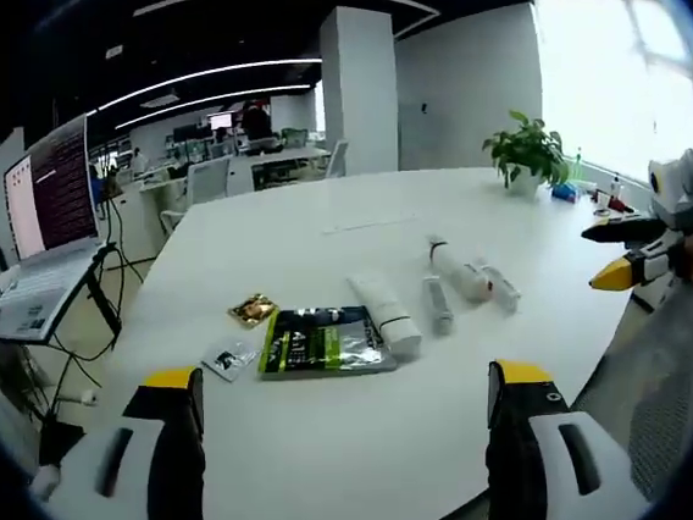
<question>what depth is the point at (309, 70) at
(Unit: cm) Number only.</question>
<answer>495</answer>
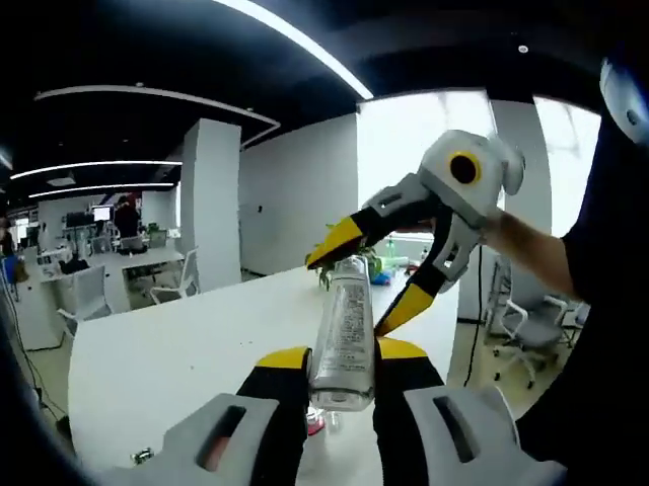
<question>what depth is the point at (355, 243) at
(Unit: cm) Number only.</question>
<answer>16</answer>
